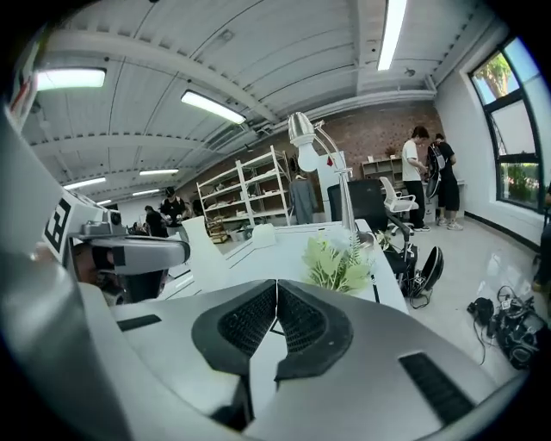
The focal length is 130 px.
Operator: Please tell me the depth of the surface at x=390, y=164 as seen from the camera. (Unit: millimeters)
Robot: 2038 mm
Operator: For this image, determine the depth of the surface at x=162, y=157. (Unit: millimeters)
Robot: 2849 mm
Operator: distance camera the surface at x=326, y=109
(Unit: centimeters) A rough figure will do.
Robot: 211 cm
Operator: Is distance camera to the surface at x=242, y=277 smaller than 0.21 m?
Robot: No
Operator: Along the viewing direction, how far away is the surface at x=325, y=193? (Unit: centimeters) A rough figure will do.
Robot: 230 cm
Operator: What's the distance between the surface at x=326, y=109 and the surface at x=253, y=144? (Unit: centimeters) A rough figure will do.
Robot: 199 cm
